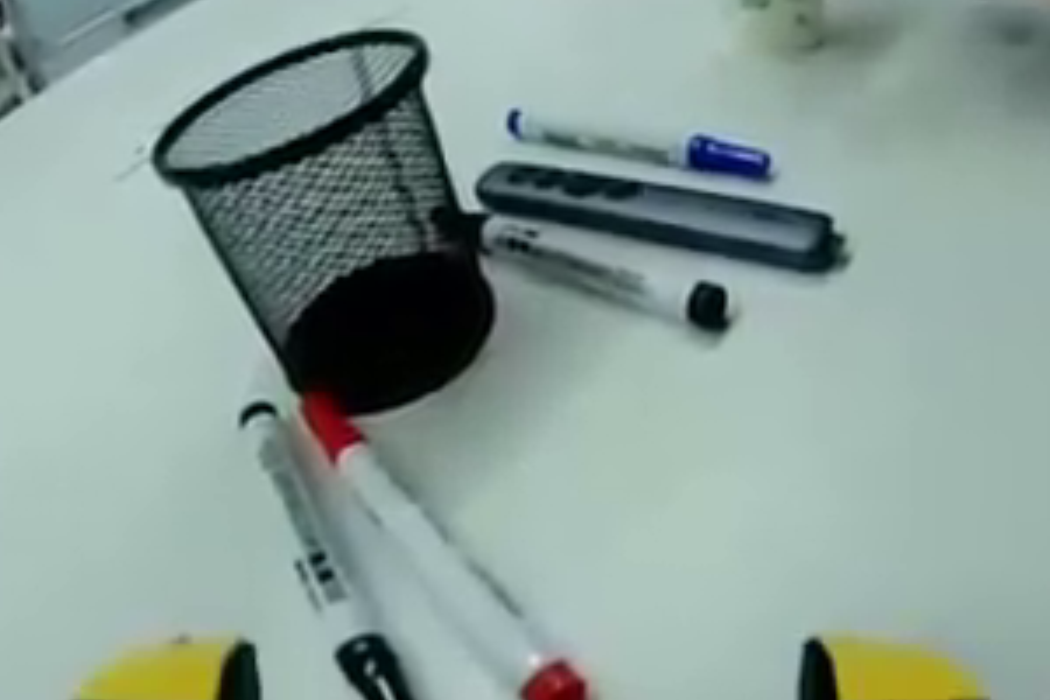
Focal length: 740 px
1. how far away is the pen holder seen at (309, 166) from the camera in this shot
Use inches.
about 7.2 in
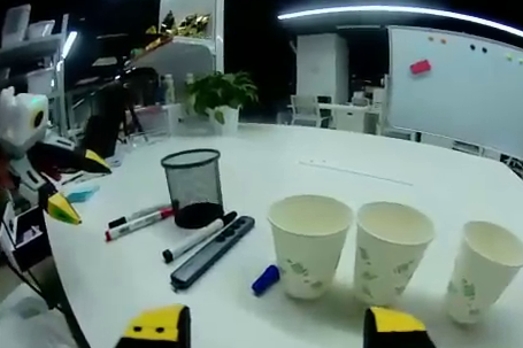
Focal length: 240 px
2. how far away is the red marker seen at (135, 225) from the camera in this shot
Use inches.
about 12.7 in
